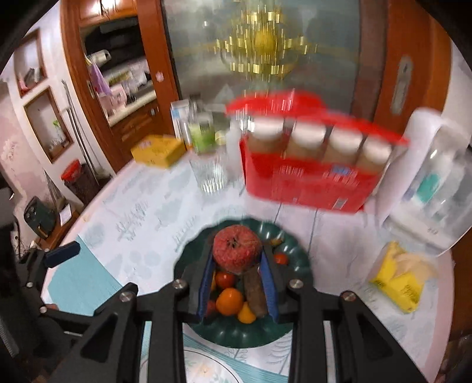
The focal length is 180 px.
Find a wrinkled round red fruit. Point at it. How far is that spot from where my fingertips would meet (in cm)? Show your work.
Where the fingertips would meet: pixel (238, 252), depth ≈ 12.9 cm
Wrinkled round red fruit: pixel (237, 249), depth ≈ 10.4 cm
Ahead = object depth − fingertip depth = 10.4 − 12.9 = -2.5 cm
Right of the fingertips ≈ 0.0 cm
Down from the fingertips ≈ -0.9 cm
Total distance = √(ahead² + right² + down²) = √((-2.5)² + 0.0² + (-0.9)²) = 2.7 cm
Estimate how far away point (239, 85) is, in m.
0.440
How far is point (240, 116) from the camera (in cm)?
26.8
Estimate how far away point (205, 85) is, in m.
0.469
